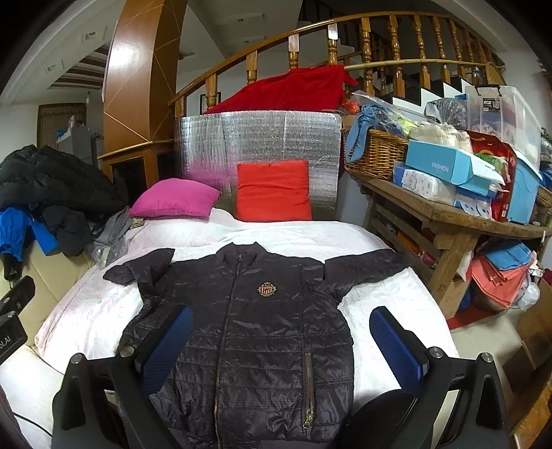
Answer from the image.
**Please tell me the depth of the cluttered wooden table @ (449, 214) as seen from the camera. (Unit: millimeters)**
459 mm

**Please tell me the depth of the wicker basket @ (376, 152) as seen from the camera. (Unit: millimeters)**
749 mm

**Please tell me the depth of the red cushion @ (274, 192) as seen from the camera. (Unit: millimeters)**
1086 mm

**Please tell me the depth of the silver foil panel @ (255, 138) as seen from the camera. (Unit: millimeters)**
1089 mm

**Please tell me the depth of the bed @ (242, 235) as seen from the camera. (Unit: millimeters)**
859 mm

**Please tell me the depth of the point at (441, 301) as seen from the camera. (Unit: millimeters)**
705 mm

